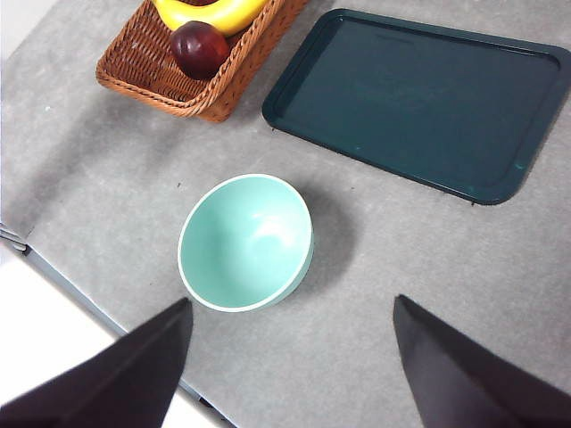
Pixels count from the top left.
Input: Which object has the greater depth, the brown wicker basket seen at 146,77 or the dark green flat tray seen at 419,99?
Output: the brown wicker basket
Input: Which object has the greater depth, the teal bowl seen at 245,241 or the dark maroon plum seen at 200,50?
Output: the dark maroon plum
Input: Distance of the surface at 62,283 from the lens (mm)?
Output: 450 millimetres
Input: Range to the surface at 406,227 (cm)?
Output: 34.5 centimetres
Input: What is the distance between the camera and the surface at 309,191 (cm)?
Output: 39.2 centimetres
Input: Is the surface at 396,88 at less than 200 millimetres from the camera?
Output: no
